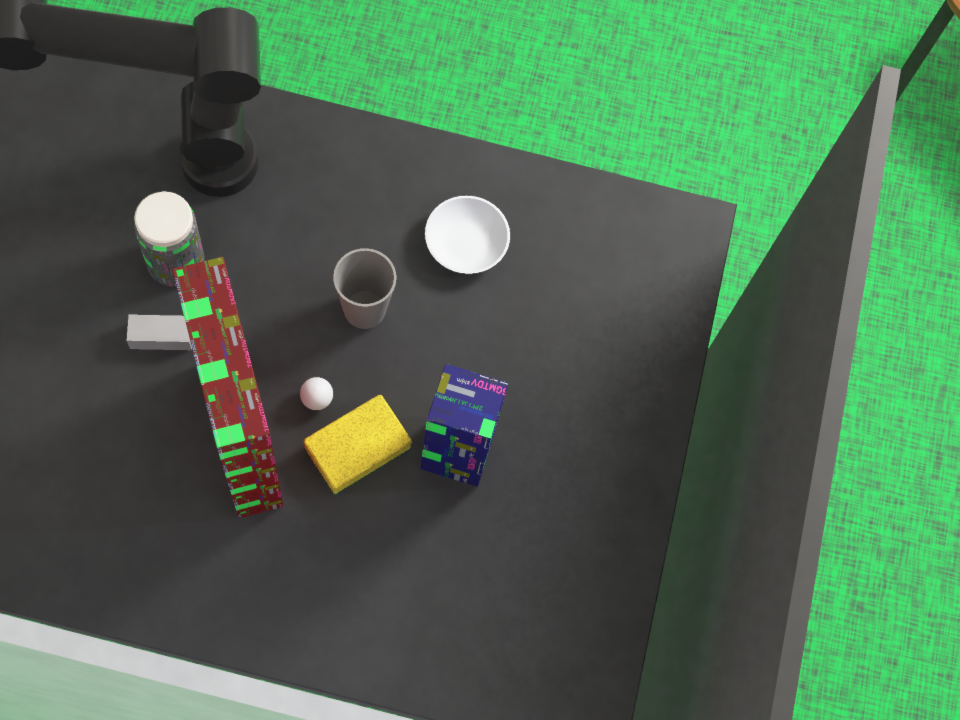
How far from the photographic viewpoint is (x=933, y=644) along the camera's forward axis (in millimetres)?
2806

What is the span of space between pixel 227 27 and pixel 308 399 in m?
0.445

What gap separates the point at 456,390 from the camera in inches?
66.51

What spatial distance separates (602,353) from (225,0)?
157.2cm

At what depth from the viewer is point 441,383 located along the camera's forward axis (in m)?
1.691

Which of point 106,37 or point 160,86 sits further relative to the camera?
point 160,86

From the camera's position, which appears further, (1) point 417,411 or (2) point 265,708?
(1) point 417,411

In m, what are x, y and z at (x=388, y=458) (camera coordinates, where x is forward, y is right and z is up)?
(1.843, -0.109, -0.118)

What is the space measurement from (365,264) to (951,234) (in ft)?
5.373

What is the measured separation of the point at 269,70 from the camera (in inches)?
122.23

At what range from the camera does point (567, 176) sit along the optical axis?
2.012 meters

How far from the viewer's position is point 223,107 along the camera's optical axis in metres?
1.789

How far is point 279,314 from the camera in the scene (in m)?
1.918

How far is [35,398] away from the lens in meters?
1.859

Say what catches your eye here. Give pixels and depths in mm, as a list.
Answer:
- bowl (467, 234): 1969 mm
- jar (167, 235): 1798 mm

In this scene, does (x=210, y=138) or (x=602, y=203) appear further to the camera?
(x=602, y=203)

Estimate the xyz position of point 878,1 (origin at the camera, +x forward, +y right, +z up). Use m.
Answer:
(3.266, 0.845, 0.760)

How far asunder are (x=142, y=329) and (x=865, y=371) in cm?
160.2
